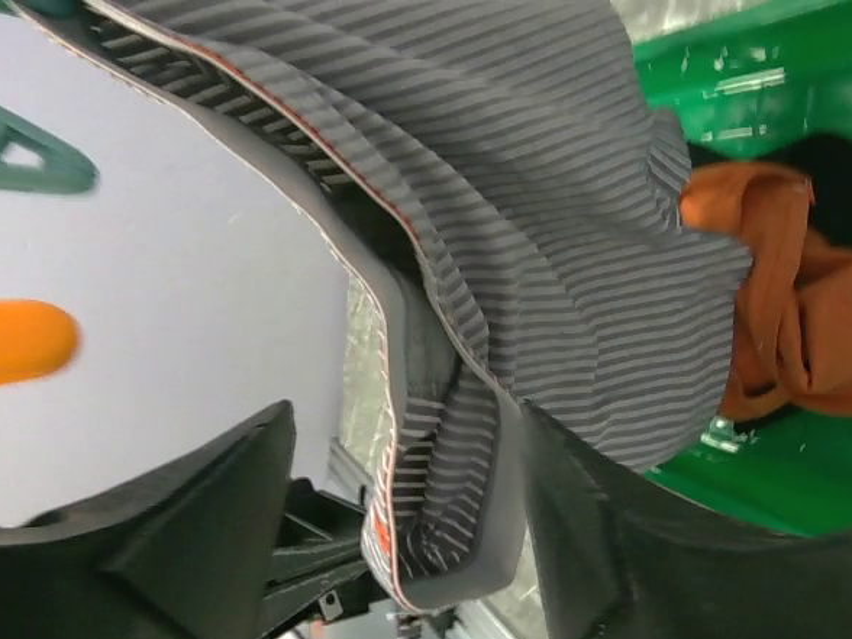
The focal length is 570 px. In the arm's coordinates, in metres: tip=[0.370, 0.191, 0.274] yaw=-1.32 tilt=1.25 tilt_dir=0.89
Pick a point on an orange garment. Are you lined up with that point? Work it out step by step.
Orange garment: at (804, 348)
Going straight down, the gripper lands at: (827, 385)
Error right in the picture ≈ -0.011 m
Error up in the picture ≈ 0.016 m
Picture right, in the arm's axes = (cos(yaw), sin(yaw)) = (cos(-1.32), sin(-1.32)) = (0.248, -0.969)
Picture up, in the arm's axes = (-sin(yaw), cos(yaw)) = (0.969, 0.248)
Move = error right × picture right + error up × picture up = -0.011 × (0.248, -0.969) + 0.016 × (0.969, 0.248) = (0.013, 0.015) m
Target = tip + move = (0.370, 0.191) + (0.013, 0.015) = (0.383, 0.206) m
Distance to move = √(0.013² + 0.015²) = 0.01985 m
Lined up (within 0.02 m)? 0.01985 < 0.02, so yes
